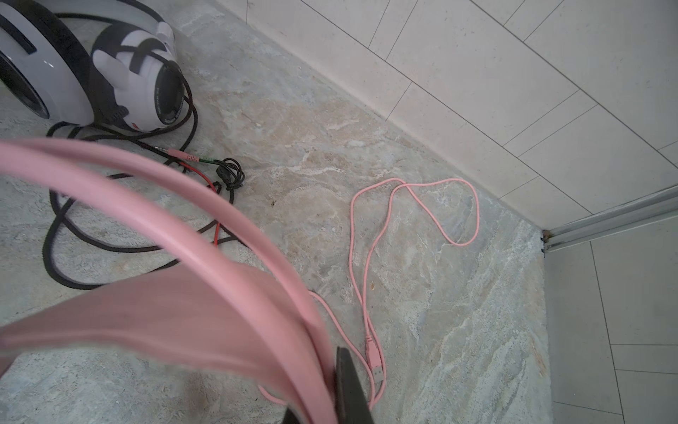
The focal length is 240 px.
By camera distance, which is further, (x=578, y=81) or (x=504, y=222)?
(x=504, y=222)

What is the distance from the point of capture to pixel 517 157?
0.466 metres

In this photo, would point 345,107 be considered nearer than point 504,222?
Yes

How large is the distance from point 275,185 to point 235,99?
0.506 feet

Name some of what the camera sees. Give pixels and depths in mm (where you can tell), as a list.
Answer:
- pink USB plug (374, 358): 295 mm
- pink cable (426, 203)
- white-and-black headphones (121, 84): 233 mm

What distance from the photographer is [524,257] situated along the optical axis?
475 mm

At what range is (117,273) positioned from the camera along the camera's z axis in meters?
0.246

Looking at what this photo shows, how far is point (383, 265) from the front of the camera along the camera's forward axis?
35.7 centimetres

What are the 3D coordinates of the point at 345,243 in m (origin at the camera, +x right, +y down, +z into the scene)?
(0.027, 0.021, 0.349)

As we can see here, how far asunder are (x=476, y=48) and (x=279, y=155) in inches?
13.60

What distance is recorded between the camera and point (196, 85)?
1.184 feet

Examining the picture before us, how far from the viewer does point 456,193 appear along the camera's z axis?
0.476m

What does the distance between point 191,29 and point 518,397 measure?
2.459ft

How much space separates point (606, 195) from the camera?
1.486ft

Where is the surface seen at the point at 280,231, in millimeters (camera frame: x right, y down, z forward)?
(-63, 5, 322)

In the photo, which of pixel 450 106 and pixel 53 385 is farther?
pixel 450 106

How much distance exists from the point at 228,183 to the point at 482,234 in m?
0.458

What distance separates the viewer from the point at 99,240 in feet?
0.822
